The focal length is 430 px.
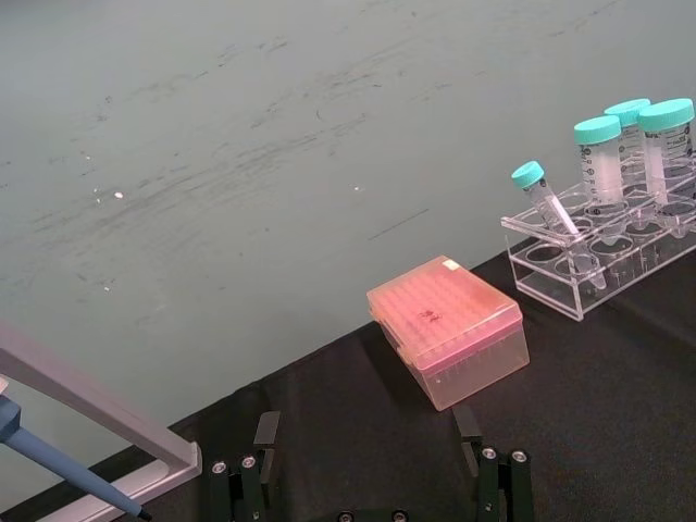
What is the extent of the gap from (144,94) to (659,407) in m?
0.625

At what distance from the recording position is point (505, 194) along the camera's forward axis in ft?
2.524

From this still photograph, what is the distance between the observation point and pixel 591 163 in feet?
1.177

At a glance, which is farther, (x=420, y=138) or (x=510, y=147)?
(x=510, y=147)

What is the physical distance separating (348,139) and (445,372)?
0.451 m

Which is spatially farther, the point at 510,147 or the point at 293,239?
the point at 510,147

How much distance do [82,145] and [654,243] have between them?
0.654 m

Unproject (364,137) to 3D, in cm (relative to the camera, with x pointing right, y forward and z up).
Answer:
(2.3, 66.3, 18.1)

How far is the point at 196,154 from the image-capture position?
1.964 feet

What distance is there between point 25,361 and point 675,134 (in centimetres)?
47.4

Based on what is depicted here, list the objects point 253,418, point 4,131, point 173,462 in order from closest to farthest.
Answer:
point 173,462 < point 253,418 < point 4,131

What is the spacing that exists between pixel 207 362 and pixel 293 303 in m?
0.168

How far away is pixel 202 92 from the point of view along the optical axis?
579mm

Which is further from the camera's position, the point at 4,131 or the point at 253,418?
the point at 4,131

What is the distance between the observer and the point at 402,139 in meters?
0.682

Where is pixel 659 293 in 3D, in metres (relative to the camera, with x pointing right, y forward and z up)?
(0.240, 0.329, -0.030)

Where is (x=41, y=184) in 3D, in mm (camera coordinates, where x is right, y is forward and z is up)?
(-402, 554, 92)

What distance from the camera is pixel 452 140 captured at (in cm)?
70.8

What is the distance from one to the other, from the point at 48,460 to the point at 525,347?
0.294 m

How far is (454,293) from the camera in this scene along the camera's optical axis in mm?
333

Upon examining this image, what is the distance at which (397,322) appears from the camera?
1.070ft

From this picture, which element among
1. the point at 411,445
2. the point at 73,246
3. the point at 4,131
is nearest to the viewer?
the point at 411,445

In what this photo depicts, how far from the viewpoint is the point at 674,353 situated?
0.277 meters
